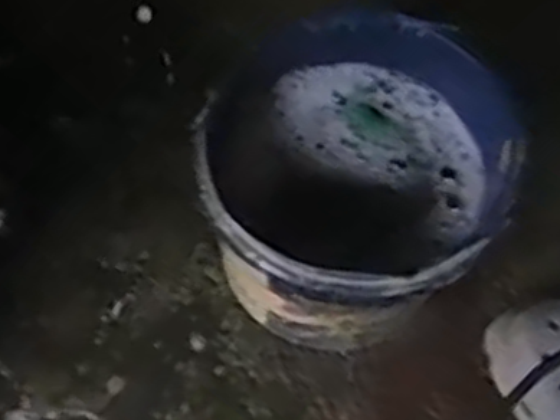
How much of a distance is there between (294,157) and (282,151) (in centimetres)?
1.1

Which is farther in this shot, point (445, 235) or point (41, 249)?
point (41, 249)

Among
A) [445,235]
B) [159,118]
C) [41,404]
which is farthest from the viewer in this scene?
[159,118]

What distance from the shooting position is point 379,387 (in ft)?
2.890

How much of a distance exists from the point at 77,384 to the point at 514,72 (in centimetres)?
51.0

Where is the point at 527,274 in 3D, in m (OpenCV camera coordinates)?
(0.219, 0.057, 0.923)

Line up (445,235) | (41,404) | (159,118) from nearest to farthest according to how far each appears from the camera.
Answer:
(445,235)
(41,404)
(159,118)

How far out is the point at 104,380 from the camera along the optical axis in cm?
86.4

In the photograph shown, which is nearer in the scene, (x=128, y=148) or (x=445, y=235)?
(x=445, y=235)

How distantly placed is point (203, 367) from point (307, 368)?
0.093 m

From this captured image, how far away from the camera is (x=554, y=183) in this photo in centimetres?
97.3

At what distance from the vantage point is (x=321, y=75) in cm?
80.2

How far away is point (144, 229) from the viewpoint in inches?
36.38

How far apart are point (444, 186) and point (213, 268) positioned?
9.59 inches

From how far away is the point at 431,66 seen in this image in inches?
30.62

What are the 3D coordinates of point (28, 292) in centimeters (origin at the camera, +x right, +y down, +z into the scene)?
(-23.9, 8.0, 88.9)

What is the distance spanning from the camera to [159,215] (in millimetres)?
933

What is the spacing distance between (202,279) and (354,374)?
162 mm

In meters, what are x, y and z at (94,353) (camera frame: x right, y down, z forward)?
(-0.171, 0.133, 0.873)

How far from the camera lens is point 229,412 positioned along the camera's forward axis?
0.860 metres

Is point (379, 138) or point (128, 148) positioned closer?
point (379, 138)

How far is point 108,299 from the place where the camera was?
892 millimetres

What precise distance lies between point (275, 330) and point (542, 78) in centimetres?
35.0
